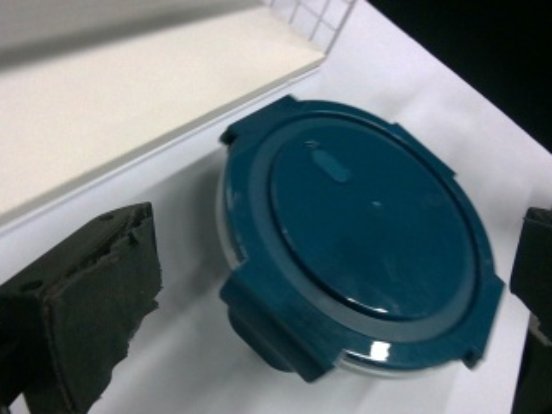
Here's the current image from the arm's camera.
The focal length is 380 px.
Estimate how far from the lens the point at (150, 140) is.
0.224 m.

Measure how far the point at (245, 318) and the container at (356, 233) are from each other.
0.060 m.

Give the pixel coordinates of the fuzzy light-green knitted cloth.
Not found.

